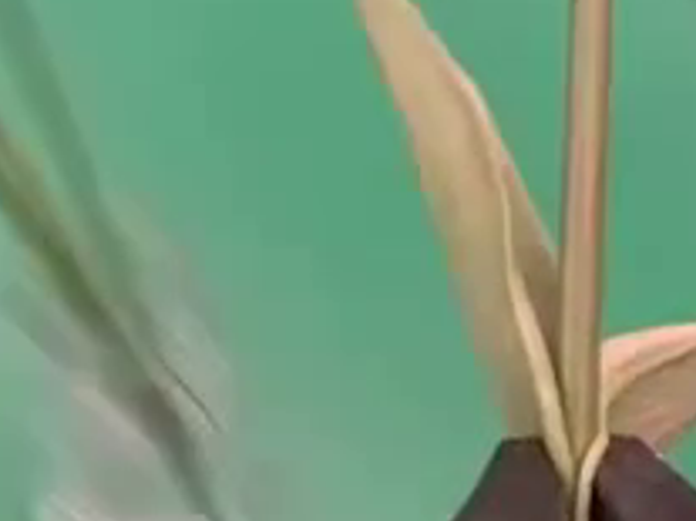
**The point at (x=475, y=368) — depth?
A) 35cm
B) 19cm**
A)

**The point at (x=546, y=11) — depth?
A) 24cm
B) 44cm**
B)

**The point at (x=132, y=492) — depth?
A) 47cm
B) 23cm
C) 16cm
D) 33cm**
D)

**The point at (x=126, y=425) — depth?
A) 86cm
B) 34cm
C) 54cm**
B)

